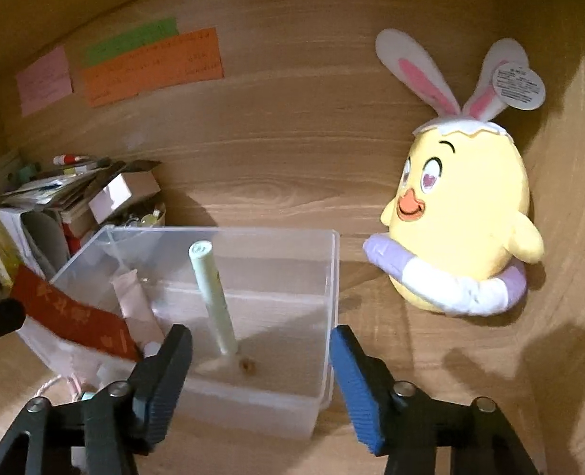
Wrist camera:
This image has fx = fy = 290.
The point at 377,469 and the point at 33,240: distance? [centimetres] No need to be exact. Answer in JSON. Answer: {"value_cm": 42}
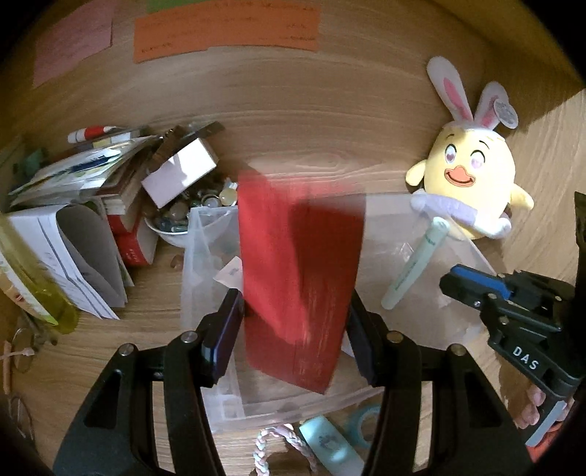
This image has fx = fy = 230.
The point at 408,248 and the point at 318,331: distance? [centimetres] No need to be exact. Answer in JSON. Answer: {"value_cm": 23}
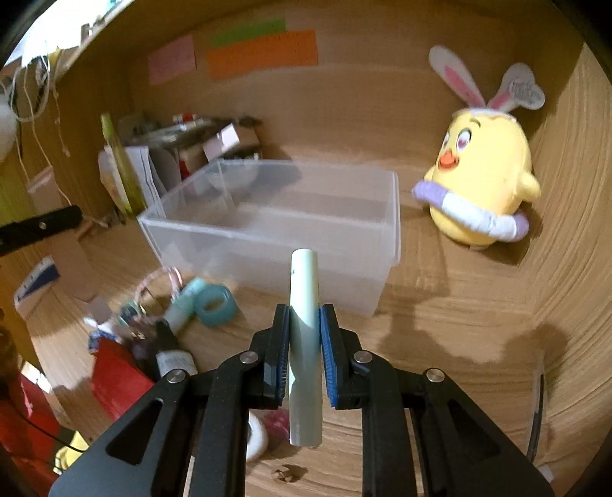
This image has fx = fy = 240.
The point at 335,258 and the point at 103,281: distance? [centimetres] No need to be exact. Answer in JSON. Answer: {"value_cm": 33}
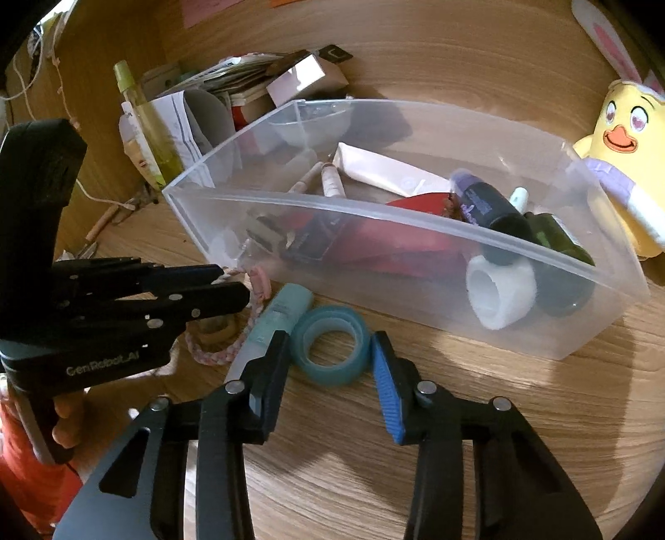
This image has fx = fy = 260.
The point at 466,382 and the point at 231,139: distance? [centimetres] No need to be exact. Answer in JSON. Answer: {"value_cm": 22}
